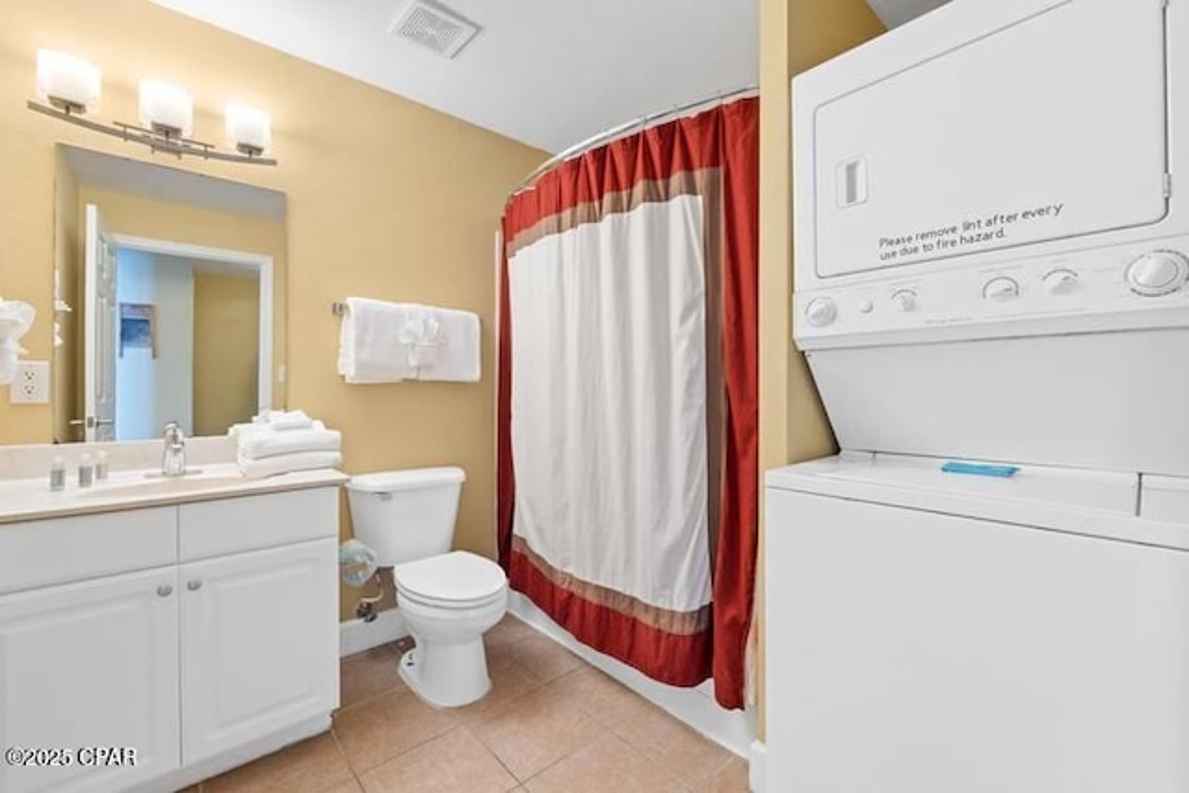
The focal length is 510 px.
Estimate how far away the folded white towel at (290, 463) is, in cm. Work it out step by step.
Edge pixels: (238, 468), (342, 459)
Physical size ≈ 35.2 cm
Size in the image = √((342 - 238)² + (468 - 459)²) = 104 px
Depth = focal length × physical size / size in the image = 510 × 35.2 / 104 = 172.6 cm
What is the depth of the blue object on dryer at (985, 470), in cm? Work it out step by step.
Edge pixels: (941, 466), (1018, 472)
Physical size ≈ 14.5 cm
Size in the image = √((1018 - 941)² + (472 - 466)²) = 77 px
Depth = focal length × physical size / size in the image = 510 × 14.5 / 77 = 96.0 cm
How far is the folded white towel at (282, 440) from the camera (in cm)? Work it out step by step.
Edge pixels: (236, 444), (341, 437)
Physical size ≈ 36.1 cm
Size in the image = √((341 - 236)² + (444 - 437)²) = 105 px
Depth = focal length × physical size / size in the image = 510 × 36.1 / 105 = 175.3 cm
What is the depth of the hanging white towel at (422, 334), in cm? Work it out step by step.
Edge pixels: (425, 306), (415, 373)
Physical size ≈ 29.5 cm
Size in the image = √((425 - 415)² + (373 - 306)²) = 68 px
Depth = focal length × physical size / size in the image = 510 × 29.5 / 68 = 221.2 cm
